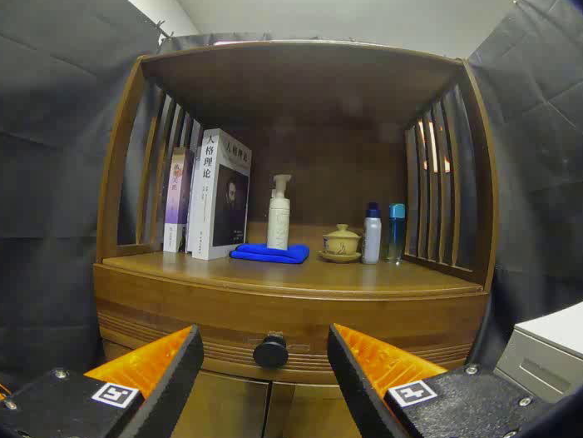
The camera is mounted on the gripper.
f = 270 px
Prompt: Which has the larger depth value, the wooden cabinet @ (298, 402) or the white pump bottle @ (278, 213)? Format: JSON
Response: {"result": "white pump bottle"}

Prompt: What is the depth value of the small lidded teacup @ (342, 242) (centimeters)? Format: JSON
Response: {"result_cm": 52.4}

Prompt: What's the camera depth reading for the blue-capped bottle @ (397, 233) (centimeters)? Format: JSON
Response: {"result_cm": 55.4}

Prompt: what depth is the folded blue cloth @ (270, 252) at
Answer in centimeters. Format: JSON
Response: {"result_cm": 50.2}

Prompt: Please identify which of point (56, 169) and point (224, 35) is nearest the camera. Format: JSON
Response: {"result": "point (56, 169)"}

